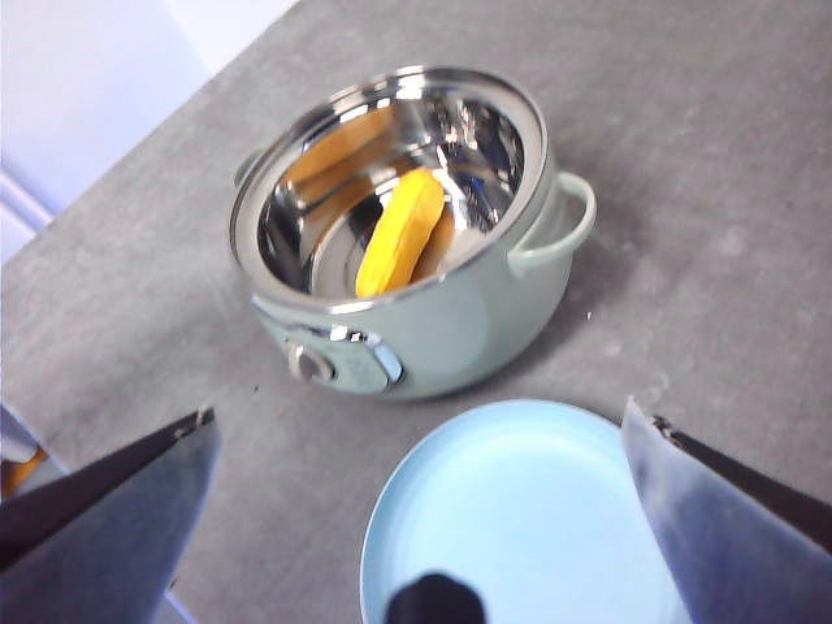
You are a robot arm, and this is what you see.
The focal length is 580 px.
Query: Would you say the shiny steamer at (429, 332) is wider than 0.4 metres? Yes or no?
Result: No
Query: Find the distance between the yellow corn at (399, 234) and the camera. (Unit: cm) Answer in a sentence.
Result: The distance between the lens and the yellow corn at (399, 234) is 44.7 centimetres.
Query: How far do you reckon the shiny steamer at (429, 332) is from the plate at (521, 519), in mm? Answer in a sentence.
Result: The shiny steamer at (429, 332) and the plate at (521, 519) are 134 millimetres apart.
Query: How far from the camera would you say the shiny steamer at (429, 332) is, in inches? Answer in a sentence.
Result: The range from the camera to the shiny steamer at (429, 332) is 14.4 inches.
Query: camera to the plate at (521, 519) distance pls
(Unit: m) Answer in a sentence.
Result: The estimated depth of the plate at (521, 519) from the camera is 0.376 metres.
